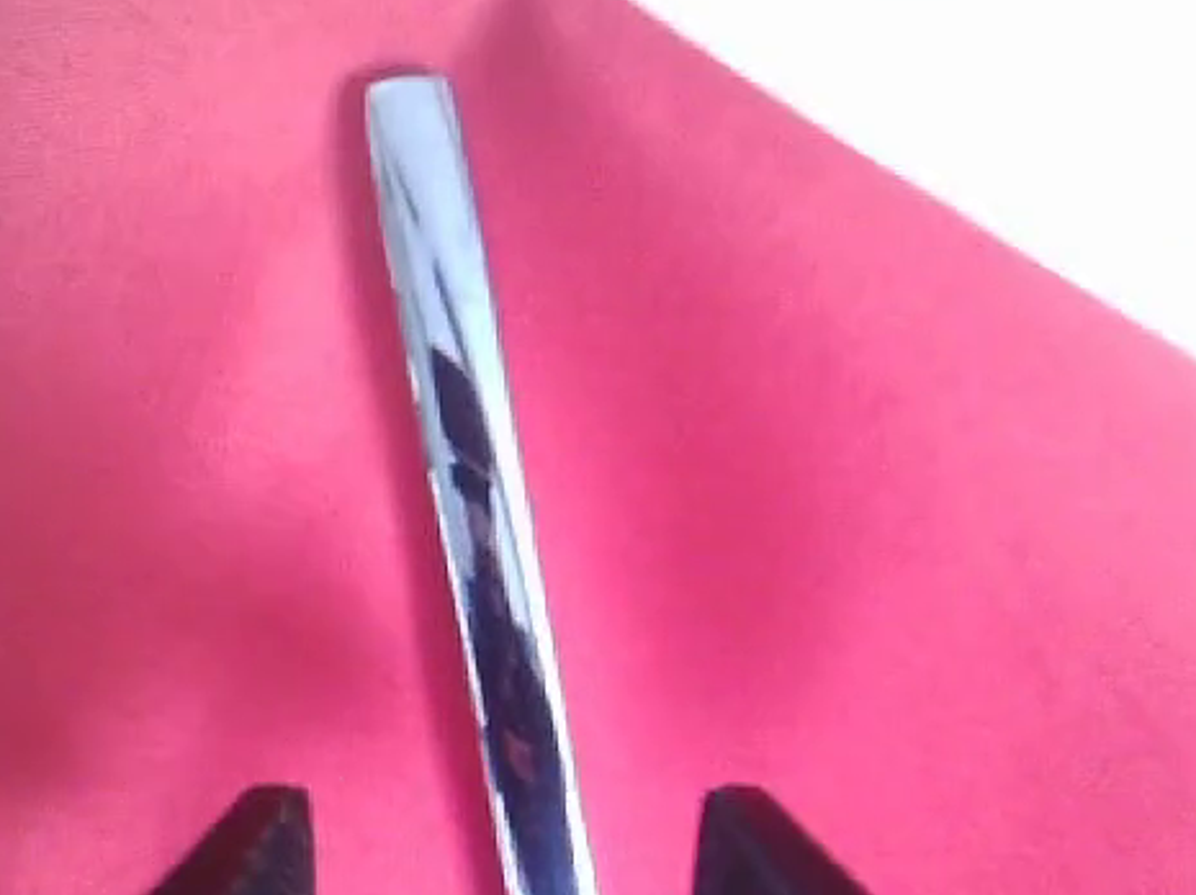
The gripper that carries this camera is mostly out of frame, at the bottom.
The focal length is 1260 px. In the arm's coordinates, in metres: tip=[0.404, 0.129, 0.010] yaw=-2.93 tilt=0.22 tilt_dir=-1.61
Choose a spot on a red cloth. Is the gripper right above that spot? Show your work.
Red cloth: pixel (60, 561)
Spot straight below the gripper: (499, 803)
Gap right in the image ≈ -0.047 m
Gap up in the image ≈ 0.027 m
Image right, in the arm's axes = (cos(yaw), sin(yaw)) = (cos(-2.93), sin(-2.93)) = (-0.978, -0.210)
Image up, in the arm's axes = (-sin(yaw), cos(yaw)) = (0.210, -0.978)
Move = gap right × image right + gap up × image up = -0.047 × (-0.978, -0.210) + 0.027 × (0.210, -0.978) = (0.052, -0.017) m
Goal = tip + move = (0.404, 0.129) + (0.052, -0.017) = (0.456, 0.112) m
Distance to move = √(0.052² + (-0.017)²) = 0.055 m
Lined up (within 0.02 m)? 0.055 ≥ 0.02, so no
